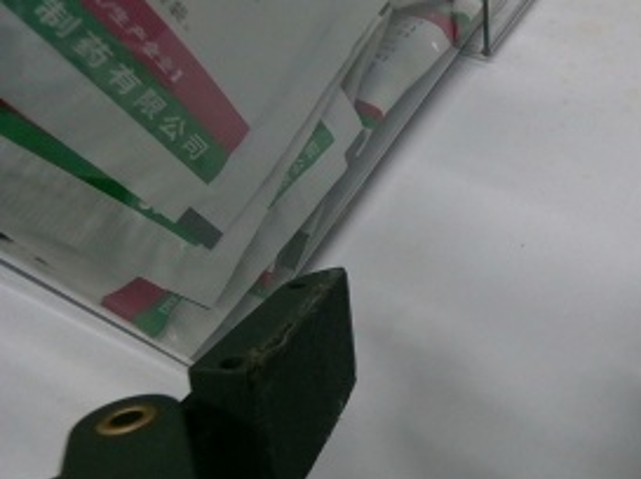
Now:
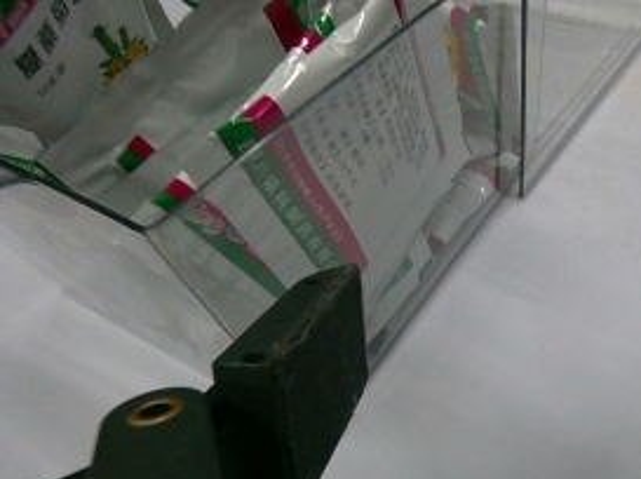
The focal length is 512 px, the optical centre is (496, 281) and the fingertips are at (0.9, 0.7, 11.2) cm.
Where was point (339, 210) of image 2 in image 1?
[174, 34]
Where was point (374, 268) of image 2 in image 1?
[265, 136]
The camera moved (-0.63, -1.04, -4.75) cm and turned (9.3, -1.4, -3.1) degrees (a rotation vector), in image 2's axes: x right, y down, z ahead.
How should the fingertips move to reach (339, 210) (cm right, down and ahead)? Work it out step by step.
Same point in image 1: (174, 34)
Lens distortion: small
Without the rotation = (174, 34) rotated by (-9.3, 1.4, 3.1) degrees = (221, 117)
Parallax in x = 221 − 339 = -118 px
Pixels from centre = 221 − 496 = -275 px
Depth = (focal length × move right − pixels from centre × move ahead) / parallax = (512 × (-0.63) − (-275) × (-4.75)) / (-118) = (-322.56 − 1306.25) / (-118) = -1628.81 / (-118) = 13.8 cm
Right of the camera = (x − centre x) × depth / focal length = (339 − 496) × 13.8 / 512 = -4.2 cm
Down from the camera = (y − centre y) × depth / focal length = (210 − 281) × 13.8 / 512 = -1.9 cm
From the fingertips = (right, down, depth) − fingertips = (-4.2, -1.9, 13.8) − (0.9, 0.7, 11.2) = (-5.1, -2.6, 2.6) cm
Between the fingers? no
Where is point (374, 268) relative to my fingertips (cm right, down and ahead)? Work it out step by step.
Same point in image 1: (265, 136)
Lens distortion: small
Without the rotation = (265, 136) rotated by (-9.3, 1.4, 3.1) degrees = (293, 212)
Parallax in x = 293 − 374 = -81 px
Pixels from centre = 293 − 496 = -203 px
Depth = (focal length × move right − pixels from centre × move ahead) / parallax = (512 × (-0.63) − (-203) × (-4.75)) / (-81) = (-322.56 − 964.25) / (-81) = -1286.81 / (-81) = 15.9 cm
Right of the camera = (x − centre x) × depth / focal length = (374 − 496) × 15.9 / 512 = -3.8 cm
Down from the camera = (y − centre y) × depth / focal length = (268 − 281) × 15.9 / 512 = -0.4 cm
From the fingertips = (right, down, depth) − fingertips = (-3.8, -0.4, 15.9) − (0.9, 0.7, 11.2) = (-4.7, -1.1, 4.7) cm
Between the fingers? no
